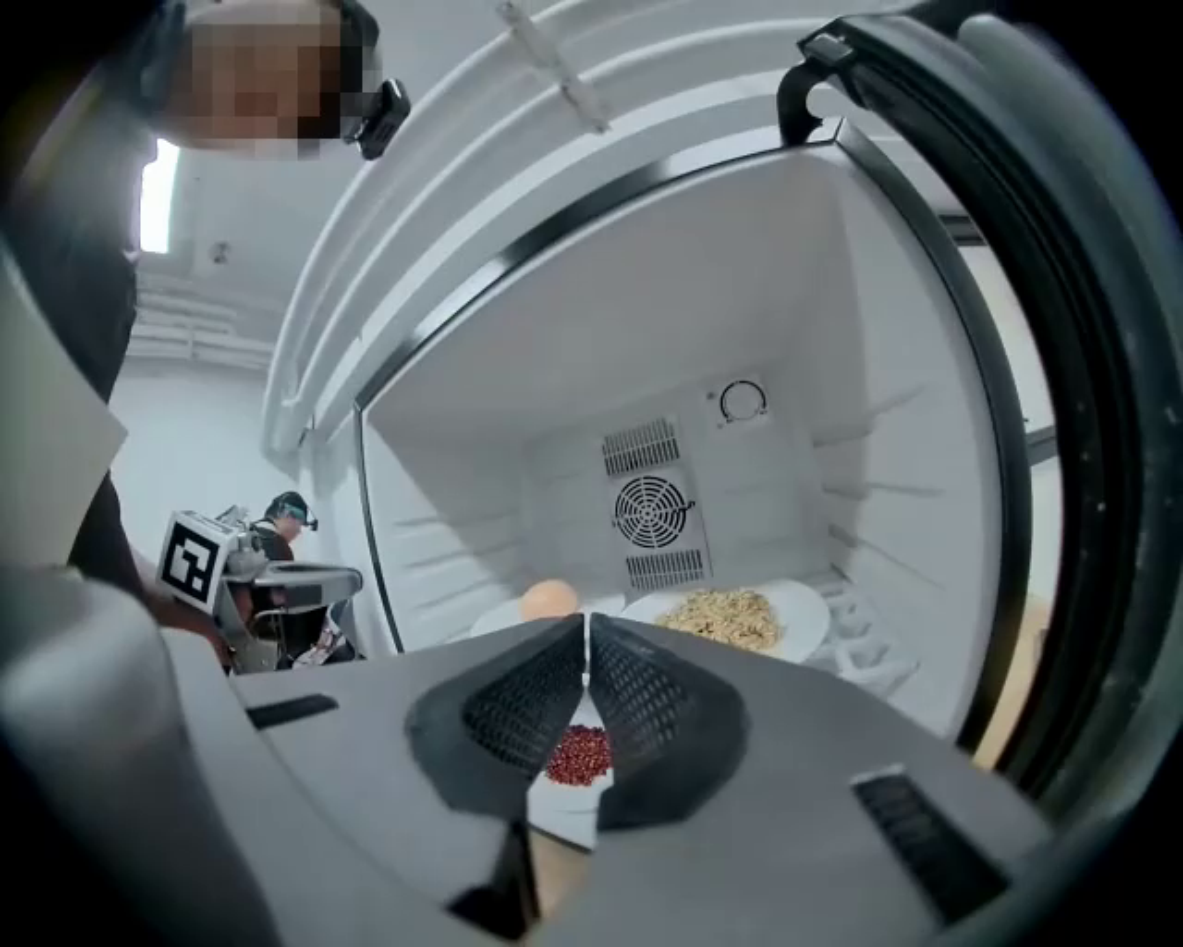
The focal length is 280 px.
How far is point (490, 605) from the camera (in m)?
0.298
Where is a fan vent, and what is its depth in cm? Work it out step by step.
Pixel: (651, 507)
Edge pixels: (624, 486), (675, 537)
Apparent span = sqrt((675 - 624)^2 + (537 - 486)^2) = 72 px
True span ≈ 8.2 cm
Distance = focal length * true span / apparent span = 280 * 8.2 / 72 = 31.9 cm
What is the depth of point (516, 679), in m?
0.065
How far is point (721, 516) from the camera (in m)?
0.275
